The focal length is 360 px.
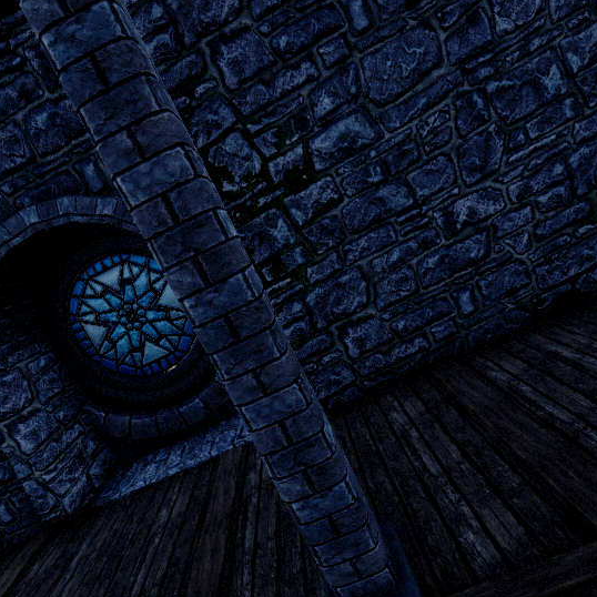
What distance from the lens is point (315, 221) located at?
14.2 ft

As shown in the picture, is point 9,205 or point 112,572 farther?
point 9,205

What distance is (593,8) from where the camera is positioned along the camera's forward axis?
406cm

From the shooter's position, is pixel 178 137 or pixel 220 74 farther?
pixel 220 74

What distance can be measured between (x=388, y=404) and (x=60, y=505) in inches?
179

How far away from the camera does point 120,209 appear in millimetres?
4079

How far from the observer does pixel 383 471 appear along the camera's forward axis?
3.41m

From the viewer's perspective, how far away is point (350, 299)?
4548 mm

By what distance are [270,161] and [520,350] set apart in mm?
3672

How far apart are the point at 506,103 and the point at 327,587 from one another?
4993mm

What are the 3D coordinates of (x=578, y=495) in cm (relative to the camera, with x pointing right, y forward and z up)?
(186, 247, -131)

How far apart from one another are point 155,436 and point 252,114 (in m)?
5.05

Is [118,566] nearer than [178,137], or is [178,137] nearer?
[178,137]

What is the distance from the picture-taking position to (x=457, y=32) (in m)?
4.03

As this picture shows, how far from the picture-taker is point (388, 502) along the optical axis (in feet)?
10.0

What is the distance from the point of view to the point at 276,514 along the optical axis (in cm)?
346

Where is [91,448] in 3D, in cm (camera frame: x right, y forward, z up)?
(-322, 536, -234)

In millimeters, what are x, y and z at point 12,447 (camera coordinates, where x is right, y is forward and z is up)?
(-3714, 4423, -1936)

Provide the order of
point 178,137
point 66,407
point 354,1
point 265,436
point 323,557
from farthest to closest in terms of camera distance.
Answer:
point 66,407 > point 354,1 > point 323,557 > point 265,436 > point 178,137

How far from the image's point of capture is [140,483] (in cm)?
502

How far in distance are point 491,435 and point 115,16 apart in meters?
3.91

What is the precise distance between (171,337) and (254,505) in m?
2.98

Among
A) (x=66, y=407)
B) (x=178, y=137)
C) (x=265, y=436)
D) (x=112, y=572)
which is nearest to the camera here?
(x=178, y=137)
